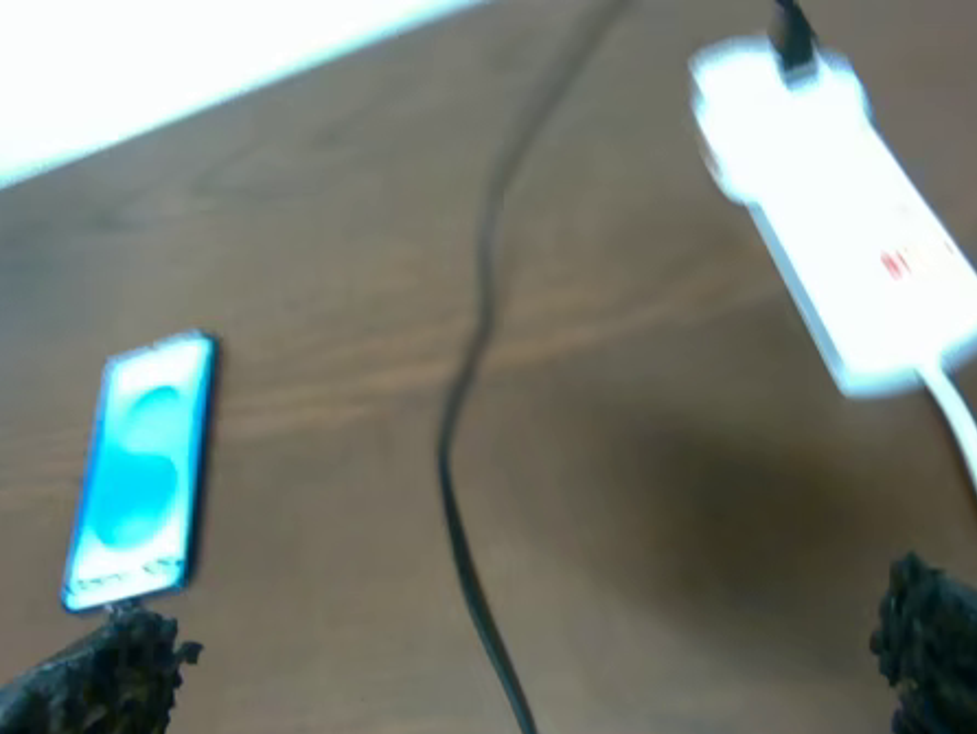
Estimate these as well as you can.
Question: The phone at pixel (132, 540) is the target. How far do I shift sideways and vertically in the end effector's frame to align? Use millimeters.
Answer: Left 189 millimeters; down 150 millimeters

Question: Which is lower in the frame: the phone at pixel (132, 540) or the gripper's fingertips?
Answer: The gripper's fingertips

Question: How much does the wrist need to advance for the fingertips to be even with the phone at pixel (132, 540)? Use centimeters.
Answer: 22.6 centimeters

